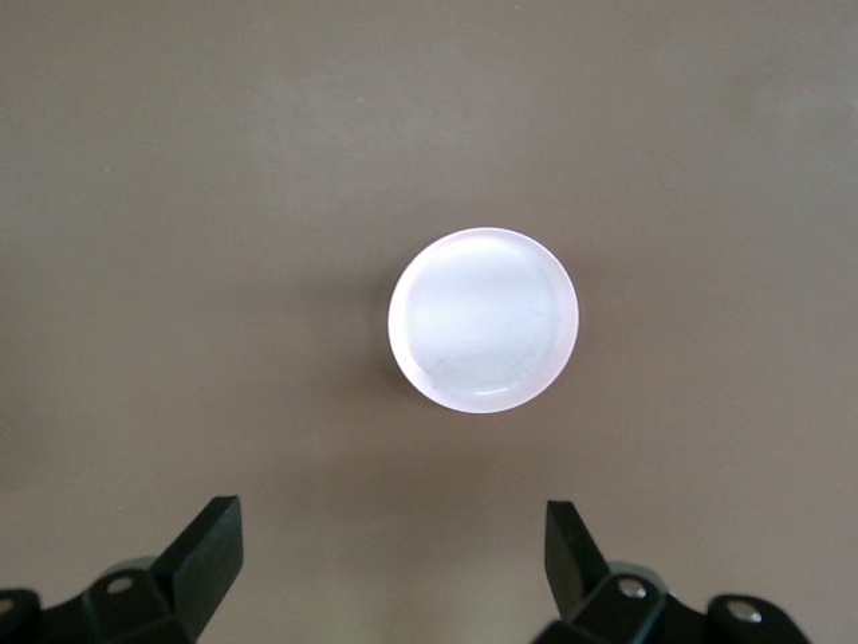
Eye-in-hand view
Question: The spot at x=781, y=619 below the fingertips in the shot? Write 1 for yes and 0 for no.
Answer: 1

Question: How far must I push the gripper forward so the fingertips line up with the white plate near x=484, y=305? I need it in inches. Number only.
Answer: 14

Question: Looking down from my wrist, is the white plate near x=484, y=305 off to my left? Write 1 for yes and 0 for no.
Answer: 0

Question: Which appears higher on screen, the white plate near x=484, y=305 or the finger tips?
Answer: the white plate near x=484, y=305

